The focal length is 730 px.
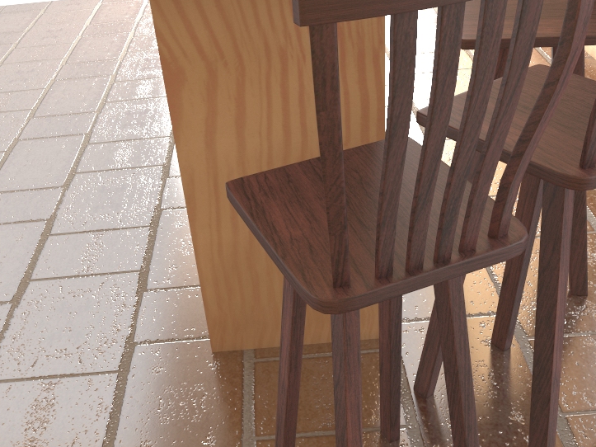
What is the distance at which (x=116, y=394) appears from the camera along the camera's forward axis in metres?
2.11

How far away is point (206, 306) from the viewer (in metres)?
2.14

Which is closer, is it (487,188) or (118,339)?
(487,188)

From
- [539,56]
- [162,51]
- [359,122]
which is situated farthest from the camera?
[539,56]

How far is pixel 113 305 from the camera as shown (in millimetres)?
2468

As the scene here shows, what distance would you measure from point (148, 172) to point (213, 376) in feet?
4.52

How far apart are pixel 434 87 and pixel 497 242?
0.36 meters

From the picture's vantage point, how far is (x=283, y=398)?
1623 millimetres

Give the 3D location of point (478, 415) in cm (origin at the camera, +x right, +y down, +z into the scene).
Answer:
(48, 51, 196)

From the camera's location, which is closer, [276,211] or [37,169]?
[276,211]

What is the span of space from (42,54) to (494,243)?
4.31m

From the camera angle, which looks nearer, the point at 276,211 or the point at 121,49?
the point at 276,211

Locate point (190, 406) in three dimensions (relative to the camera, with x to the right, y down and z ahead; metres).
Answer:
(-0.31, 0.52, 2.05)

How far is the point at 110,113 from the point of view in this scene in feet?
12.7

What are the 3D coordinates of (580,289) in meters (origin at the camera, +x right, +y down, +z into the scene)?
(0.89, 0.21, 2.34)

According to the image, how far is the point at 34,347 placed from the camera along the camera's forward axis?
231 centimetres

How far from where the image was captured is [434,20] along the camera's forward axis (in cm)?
477

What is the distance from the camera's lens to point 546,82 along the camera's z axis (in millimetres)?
987

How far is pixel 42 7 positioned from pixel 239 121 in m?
4.64

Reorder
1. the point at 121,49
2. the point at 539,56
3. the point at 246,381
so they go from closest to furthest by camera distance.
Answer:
the point at 246,381 → the point at 539,56 → the point at 121,49

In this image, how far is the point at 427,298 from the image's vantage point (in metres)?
2.39

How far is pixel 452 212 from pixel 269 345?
1279 mm

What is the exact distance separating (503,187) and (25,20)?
524 centimetres
